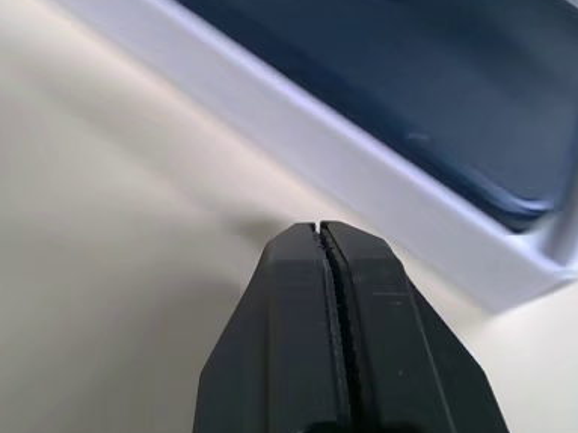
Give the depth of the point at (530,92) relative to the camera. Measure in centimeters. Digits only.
12.8

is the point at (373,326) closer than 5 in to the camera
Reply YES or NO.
YES

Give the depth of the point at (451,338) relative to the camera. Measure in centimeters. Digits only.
7.1

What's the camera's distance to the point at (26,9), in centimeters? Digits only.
11.3

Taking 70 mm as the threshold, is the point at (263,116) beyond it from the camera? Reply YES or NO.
YES

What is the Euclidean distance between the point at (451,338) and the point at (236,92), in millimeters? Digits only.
61

